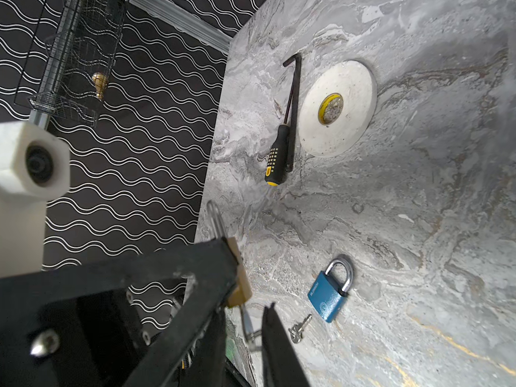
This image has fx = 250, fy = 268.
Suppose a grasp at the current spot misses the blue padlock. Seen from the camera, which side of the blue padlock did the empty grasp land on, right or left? Left
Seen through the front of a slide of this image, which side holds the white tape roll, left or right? Right
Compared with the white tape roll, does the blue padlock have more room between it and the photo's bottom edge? No
